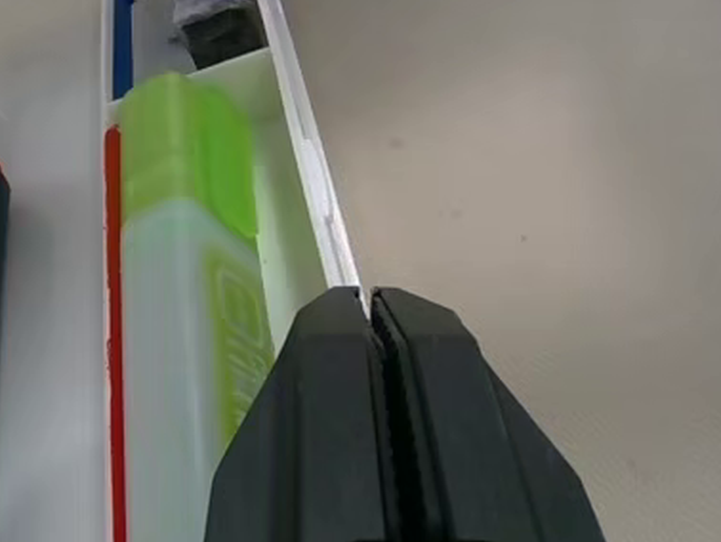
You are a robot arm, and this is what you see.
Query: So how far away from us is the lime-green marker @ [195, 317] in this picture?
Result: 0.109 metres.
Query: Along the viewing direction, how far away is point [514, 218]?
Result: 0.135 metres.
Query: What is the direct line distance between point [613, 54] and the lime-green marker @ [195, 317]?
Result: 0.099 metres.
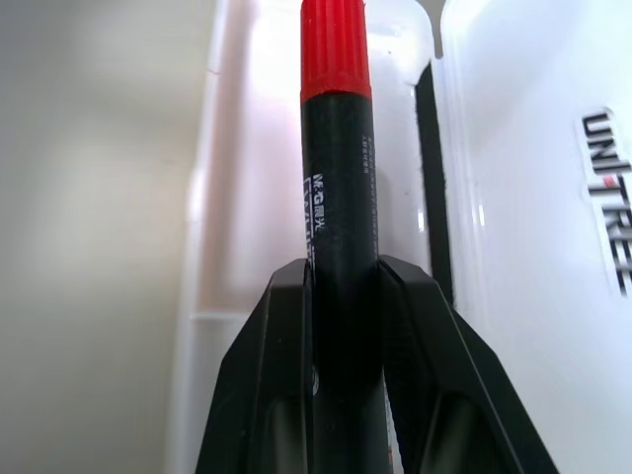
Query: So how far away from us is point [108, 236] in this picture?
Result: 0.132 metres.
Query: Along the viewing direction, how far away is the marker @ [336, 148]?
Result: 0.092 metres.
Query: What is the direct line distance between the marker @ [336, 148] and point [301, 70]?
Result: 0.024 metres.
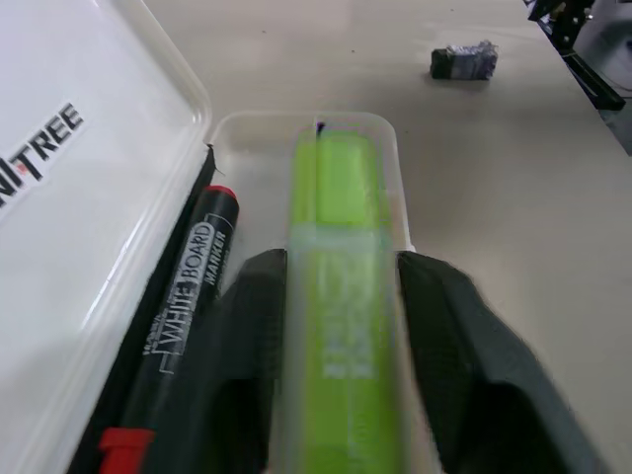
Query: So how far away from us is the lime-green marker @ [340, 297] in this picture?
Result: 0.096 metres.
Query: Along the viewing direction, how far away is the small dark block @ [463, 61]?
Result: 0.249 metres.
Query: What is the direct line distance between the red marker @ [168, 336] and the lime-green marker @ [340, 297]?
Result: 0.051 metres.
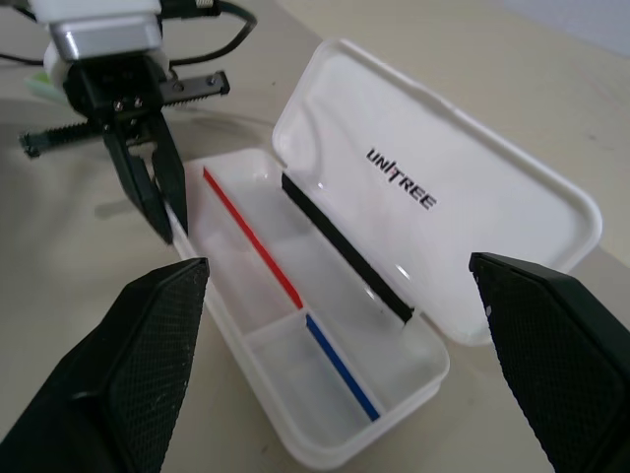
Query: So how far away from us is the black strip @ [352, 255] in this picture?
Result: 0.225 metres.
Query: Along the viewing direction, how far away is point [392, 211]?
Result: 0.217 metres.
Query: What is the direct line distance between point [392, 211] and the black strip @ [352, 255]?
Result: 0.034 metres.
